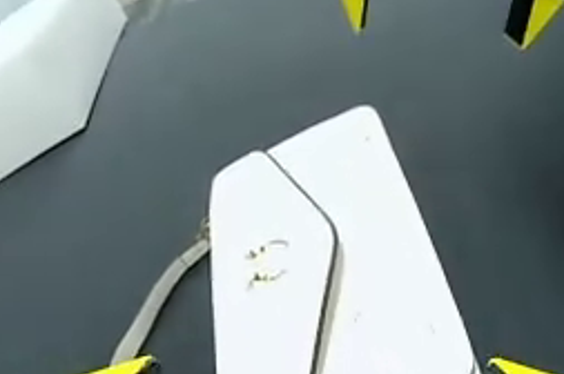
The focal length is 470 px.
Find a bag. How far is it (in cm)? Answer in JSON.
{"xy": [335, 288], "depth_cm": 24.5}
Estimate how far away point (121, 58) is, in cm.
71.7
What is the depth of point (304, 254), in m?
0.26
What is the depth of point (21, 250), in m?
0.48
